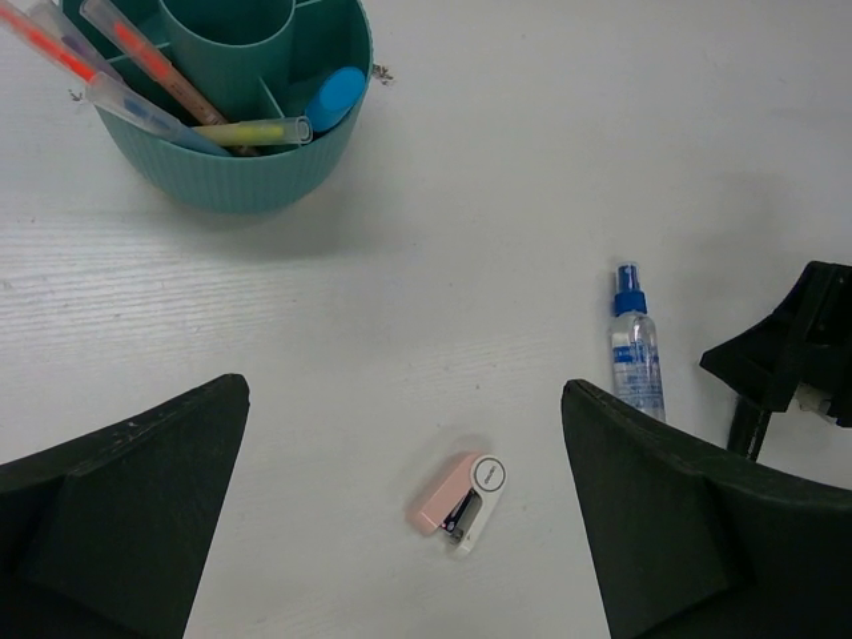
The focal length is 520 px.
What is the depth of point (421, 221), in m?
0.375
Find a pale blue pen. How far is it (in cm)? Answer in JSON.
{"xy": [108, 93], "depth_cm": 21.9}
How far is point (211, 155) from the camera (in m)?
0.263
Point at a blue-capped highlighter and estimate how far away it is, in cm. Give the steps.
Location: (338, 93)
Edge pixels: (311, 126), (359, 69)
Apparent size = √((359 − 311)² + (126 − 69)²) = 75 px
Real size ≈ 3.6 cm
Depth = focal length × real size ÷ apparent size = 520 × 3.6 ÷ 75 = 25.0 cm
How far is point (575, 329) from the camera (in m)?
0.396
